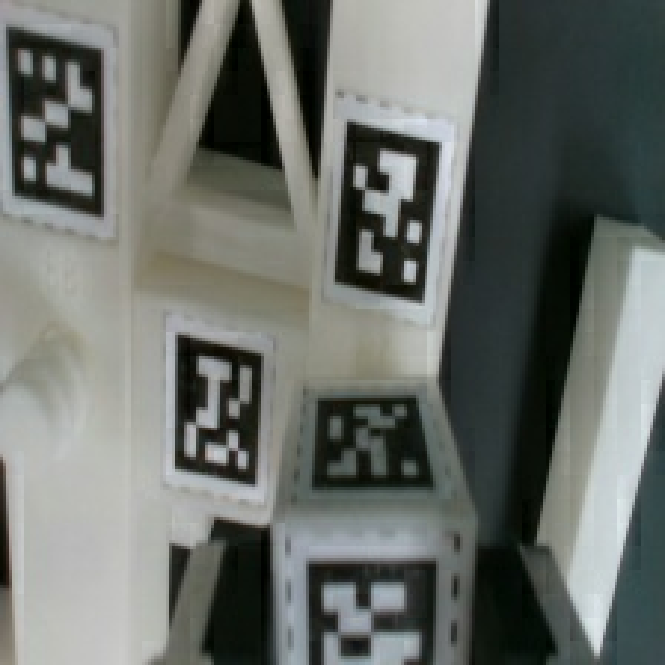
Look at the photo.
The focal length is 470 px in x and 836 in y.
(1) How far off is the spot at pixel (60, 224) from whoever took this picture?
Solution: About 10.2 centimeters.
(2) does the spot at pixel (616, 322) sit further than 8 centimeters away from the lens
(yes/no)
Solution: yes
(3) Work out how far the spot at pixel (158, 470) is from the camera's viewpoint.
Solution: 11.2 centimeters.
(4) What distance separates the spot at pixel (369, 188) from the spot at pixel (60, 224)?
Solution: Best guess: 6.7 centimeters.
